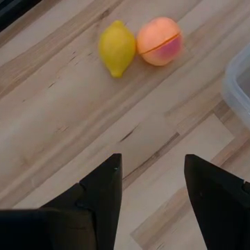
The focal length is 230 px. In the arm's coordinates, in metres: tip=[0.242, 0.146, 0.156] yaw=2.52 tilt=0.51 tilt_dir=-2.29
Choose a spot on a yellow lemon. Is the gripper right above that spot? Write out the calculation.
Yellow lemon: pixel (117, 47)
Going straight down, the gripper lands at: (135, 164)
Offset right in the image ≈ -0.021 m
Offset up in the image ≈ 0.126 m
Image right, in the arm's axes = (cos(yaw), sin(yaw)) = (cos(2.52), sin(2.52)) = (-0.813, 0.582)
Image up, in the arm's axes = (-sin(yaw), cos(yaw)) = (-0.582, -0.813)
Move = offset right * image right + offset up * image up = -0.021 * (-0.813, 0.582) + 0.126 * (-0.582, -0.813) = (-0.056, -0.115) m
Goal = tip + move = (0.242, 0.146) + (-0.056, -0.115) = (0.186, 0.031) m
Length of the move = sqrt((-0.056)^2 + (-0.115)^2) = 0.128 m
Lined up (within 0.02 m)? 0.128 >= 0.02, so no
